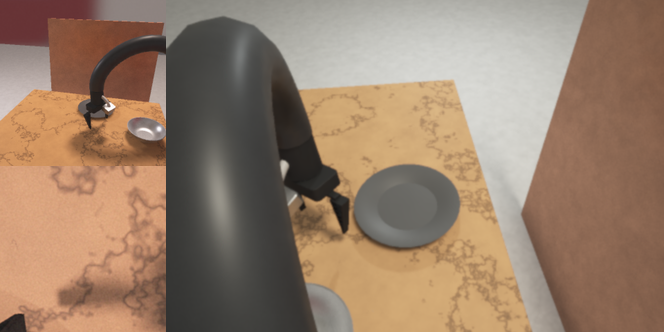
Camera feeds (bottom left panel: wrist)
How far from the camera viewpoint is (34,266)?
0.131m

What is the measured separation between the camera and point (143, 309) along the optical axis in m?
0.119

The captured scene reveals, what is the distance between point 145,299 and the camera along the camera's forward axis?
0.118 meters

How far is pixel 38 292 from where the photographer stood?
0.133 metres

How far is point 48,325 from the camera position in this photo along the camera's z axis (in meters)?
0.135

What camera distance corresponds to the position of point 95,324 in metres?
0.127

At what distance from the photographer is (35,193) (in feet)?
0.411

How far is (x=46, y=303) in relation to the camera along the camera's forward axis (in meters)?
0.133

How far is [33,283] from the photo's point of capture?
13.3cm
